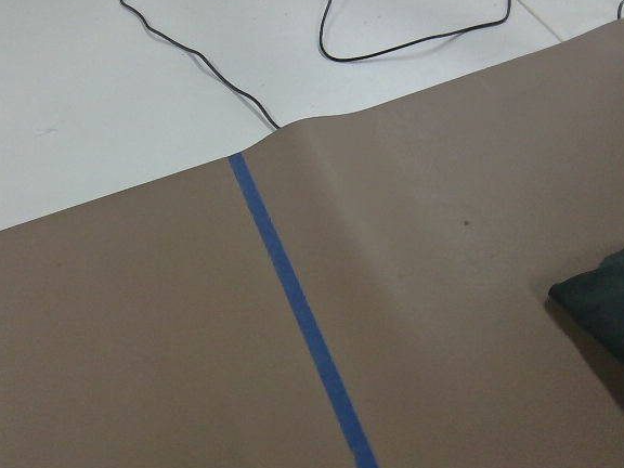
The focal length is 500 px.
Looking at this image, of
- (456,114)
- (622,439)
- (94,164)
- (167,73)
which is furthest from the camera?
(167,73)

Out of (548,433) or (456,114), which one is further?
(456,114)

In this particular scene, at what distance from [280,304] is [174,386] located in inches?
2.89

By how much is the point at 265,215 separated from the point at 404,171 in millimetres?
100

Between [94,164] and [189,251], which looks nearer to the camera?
[189,251]

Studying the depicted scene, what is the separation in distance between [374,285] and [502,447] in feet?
0.357

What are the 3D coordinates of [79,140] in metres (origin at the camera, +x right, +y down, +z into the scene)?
(-0.234, -0.095, 0.507)

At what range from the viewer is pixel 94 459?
0.844 ft

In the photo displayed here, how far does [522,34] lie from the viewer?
1.913 feet

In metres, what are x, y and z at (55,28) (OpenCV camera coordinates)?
(-0.308, -0.247, 0.604)

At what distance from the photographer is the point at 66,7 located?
2.050 feet

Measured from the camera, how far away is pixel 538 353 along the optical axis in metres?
0.280

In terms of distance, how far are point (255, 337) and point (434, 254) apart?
12.2cm

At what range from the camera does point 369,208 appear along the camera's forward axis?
0.333m

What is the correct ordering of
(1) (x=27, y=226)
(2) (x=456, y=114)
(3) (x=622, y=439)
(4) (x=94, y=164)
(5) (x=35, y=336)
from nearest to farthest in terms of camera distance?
(3) (x=622, y=439) → (5) (x=35, y=336) → (1) (x=27, y=226) → (2) (x=456, y=114) → (4) (x=94, y=164)

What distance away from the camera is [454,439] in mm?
258

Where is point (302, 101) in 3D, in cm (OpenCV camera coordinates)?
(-1.0, -14.0, 53.4)

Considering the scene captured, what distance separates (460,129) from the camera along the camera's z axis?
36.7 centimetres

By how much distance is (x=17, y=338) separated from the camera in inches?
11.49

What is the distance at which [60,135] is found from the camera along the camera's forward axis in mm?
511

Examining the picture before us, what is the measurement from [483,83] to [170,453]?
1.097 feet

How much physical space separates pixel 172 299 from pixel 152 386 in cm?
5.2
